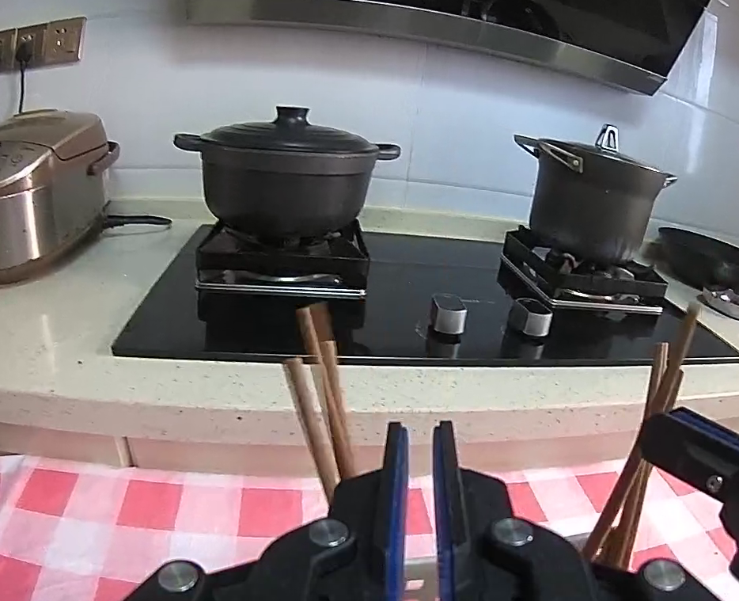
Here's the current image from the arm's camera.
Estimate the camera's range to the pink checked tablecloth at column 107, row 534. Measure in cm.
34 cm

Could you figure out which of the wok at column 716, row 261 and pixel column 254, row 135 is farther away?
The wok at column 716, row 261

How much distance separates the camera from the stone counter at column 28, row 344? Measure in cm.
42 cm

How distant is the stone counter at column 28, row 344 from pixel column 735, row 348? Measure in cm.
90 cm

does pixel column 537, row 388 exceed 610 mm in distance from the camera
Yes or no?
No

